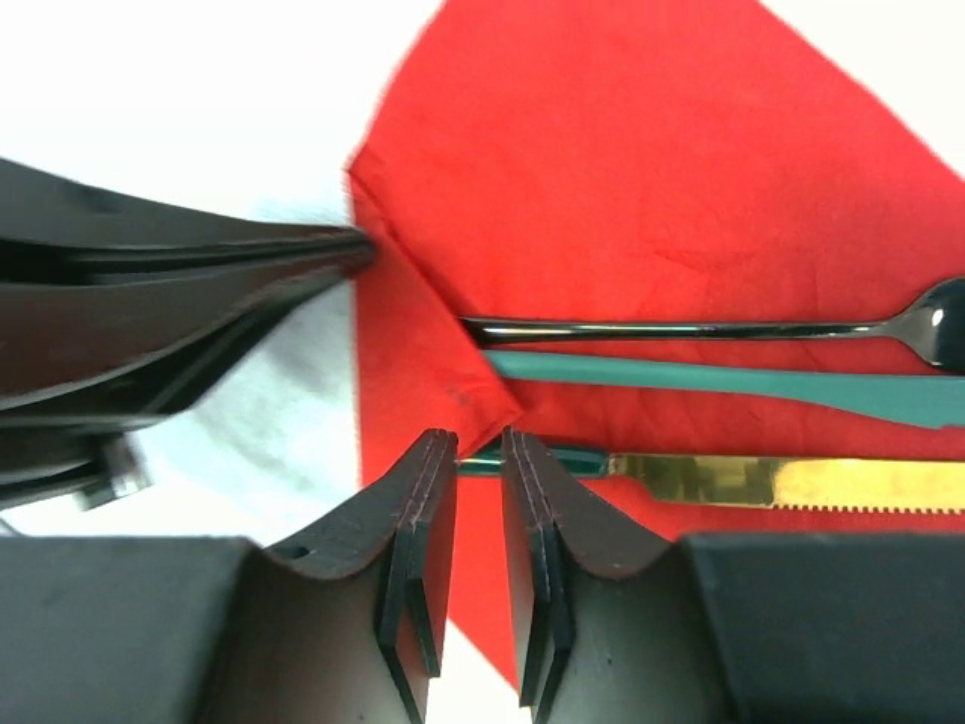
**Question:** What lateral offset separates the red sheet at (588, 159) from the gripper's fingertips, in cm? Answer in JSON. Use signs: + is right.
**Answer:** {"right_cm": 3.4}

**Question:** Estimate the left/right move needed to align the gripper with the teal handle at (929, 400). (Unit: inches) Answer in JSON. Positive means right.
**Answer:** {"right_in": 4.6}

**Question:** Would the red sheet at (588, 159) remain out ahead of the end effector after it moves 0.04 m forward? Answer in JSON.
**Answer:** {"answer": true}

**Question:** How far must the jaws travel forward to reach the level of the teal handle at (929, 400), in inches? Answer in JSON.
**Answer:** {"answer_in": 0.2}

